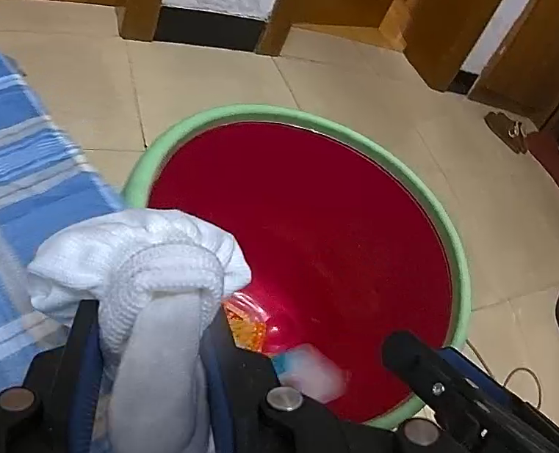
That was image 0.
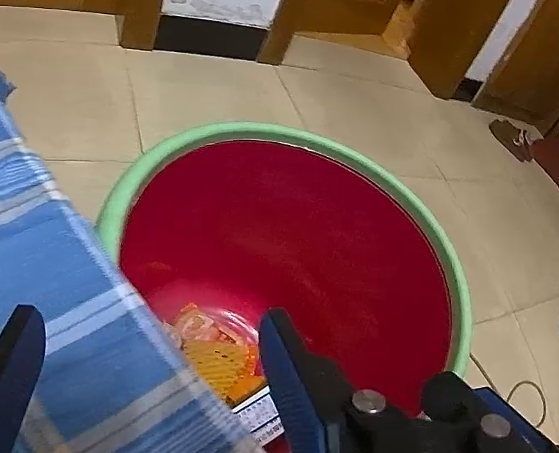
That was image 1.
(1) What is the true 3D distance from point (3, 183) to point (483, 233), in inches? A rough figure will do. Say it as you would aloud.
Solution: Fifty-six inches.
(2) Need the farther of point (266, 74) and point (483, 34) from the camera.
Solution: Point (483, 34).
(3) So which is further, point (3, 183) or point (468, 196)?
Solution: Point (468, 196).
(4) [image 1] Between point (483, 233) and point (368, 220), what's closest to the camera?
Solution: Point (368, 220).
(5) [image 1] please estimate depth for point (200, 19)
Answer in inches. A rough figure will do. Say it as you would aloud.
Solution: Forty-eight inches.
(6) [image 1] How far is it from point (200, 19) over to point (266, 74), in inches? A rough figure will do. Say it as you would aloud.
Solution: Eleven inches.
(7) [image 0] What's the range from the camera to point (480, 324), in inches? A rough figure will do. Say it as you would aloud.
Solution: Forty-four inches.
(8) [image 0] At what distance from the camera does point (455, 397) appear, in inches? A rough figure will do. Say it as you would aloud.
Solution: Six inches.
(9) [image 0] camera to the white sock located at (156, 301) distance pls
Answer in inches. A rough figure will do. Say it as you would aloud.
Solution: Four inches.
